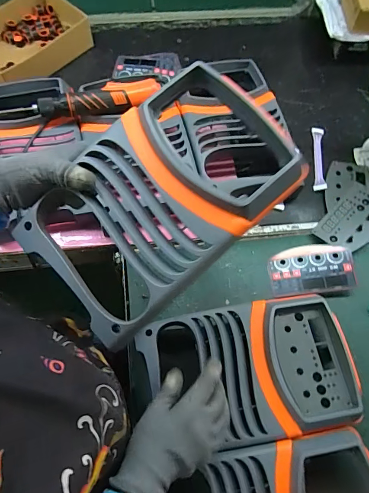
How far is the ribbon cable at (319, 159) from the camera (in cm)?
73.8
